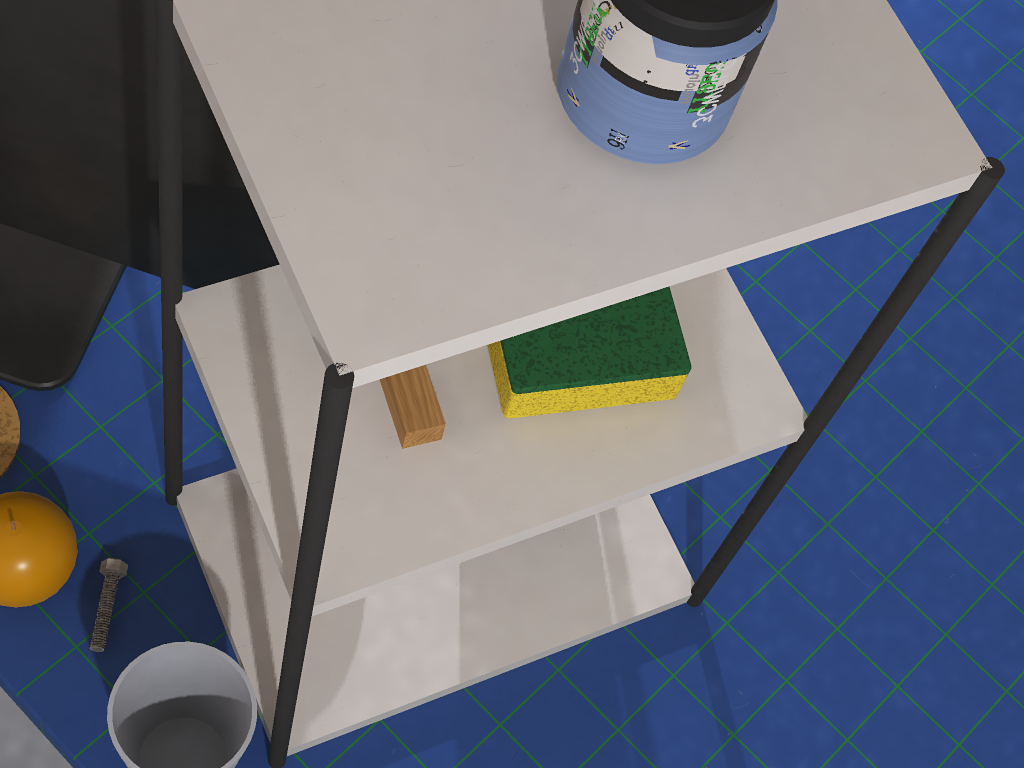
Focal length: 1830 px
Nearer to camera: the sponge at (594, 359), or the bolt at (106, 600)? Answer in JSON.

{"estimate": "sponge"}

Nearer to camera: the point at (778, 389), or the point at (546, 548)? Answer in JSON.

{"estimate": "point at (778, 389)"}

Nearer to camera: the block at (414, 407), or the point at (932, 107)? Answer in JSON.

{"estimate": "point at (932, 107)"}

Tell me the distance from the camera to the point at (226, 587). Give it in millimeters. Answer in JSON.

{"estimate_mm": 1233}

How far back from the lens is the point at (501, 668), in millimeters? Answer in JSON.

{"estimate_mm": 1239}

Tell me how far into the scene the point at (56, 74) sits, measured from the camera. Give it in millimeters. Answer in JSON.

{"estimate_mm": 1094}

